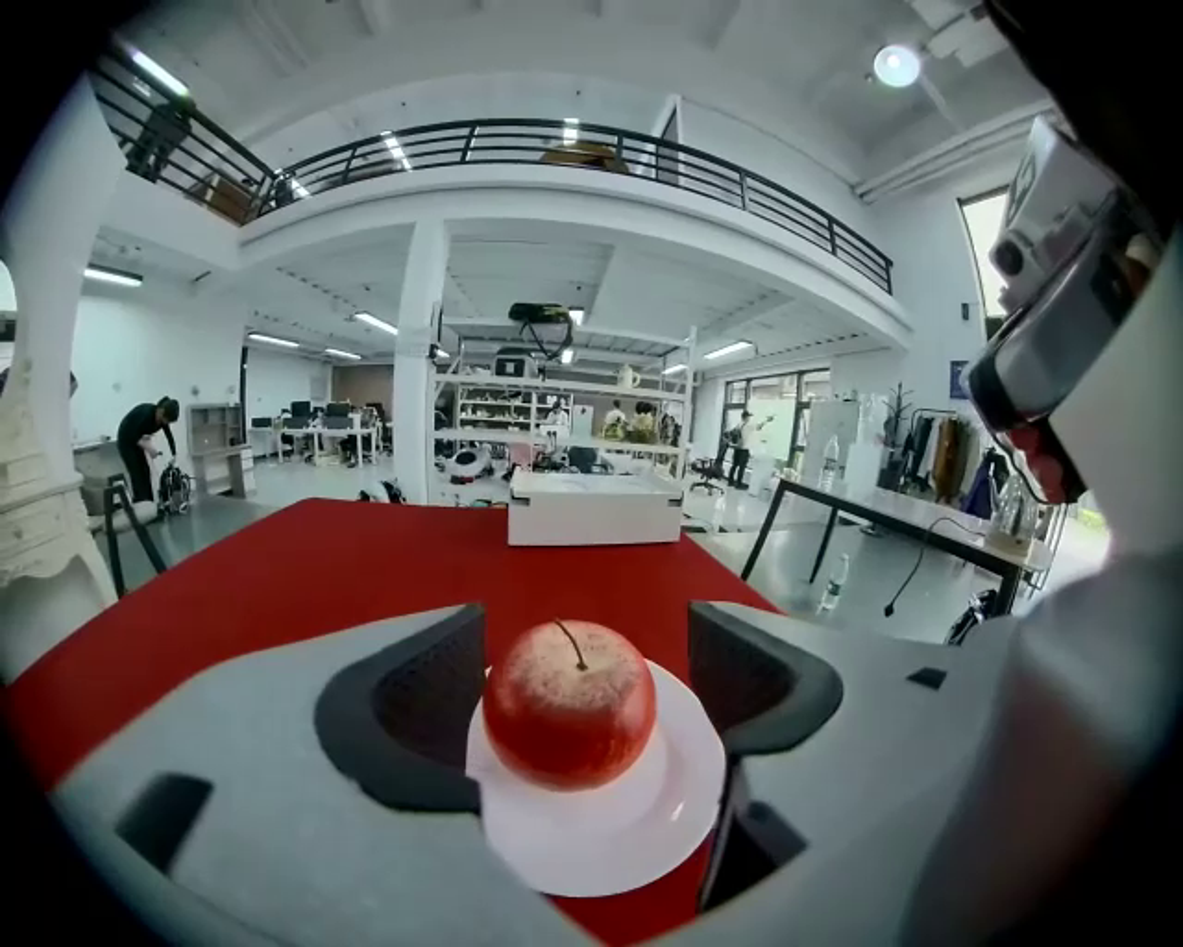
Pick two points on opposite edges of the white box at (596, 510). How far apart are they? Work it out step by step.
Actual size: about 24.5 cm
Edge pixels: (507, 508), (681, 513)
Apparent size = sqrt((681 - 507)^2 + (513 - 508)^2) = 174 px
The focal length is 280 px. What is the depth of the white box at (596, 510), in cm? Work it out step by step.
Depth = focal length * actual size / apparent size = 280 * 24.5 / 174 = 39.4 cm
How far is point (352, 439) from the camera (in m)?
4.666
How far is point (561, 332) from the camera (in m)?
1.931
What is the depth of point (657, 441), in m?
2.198
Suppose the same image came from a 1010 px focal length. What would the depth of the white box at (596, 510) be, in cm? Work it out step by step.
Depth = focal length * actual size / apparent size = 1010 * 24.5 / 174 = 142.2 cm
